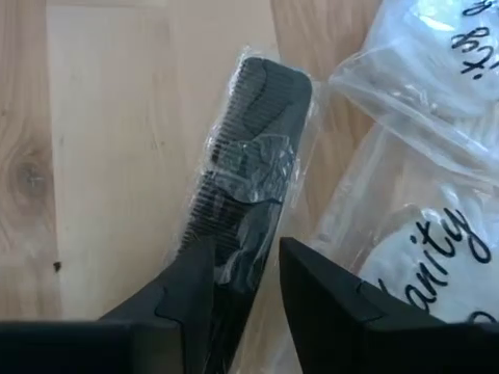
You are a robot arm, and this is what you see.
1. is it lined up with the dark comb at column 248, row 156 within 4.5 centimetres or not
Yes
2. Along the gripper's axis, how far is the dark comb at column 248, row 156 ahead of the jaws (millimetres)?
21 millimetres
